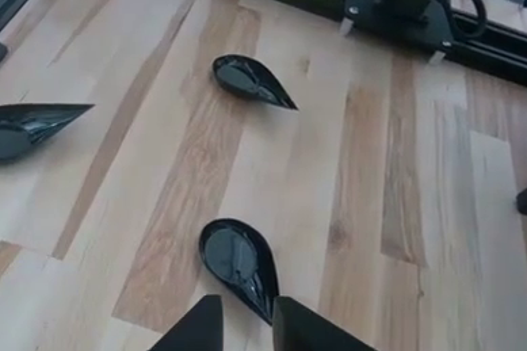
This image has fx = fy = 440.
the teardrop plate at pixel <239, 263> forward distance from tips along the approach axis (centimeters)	18.3
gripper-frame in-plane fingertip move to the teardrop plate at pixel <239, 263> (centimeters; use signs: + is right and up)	[1.1, -6.7]
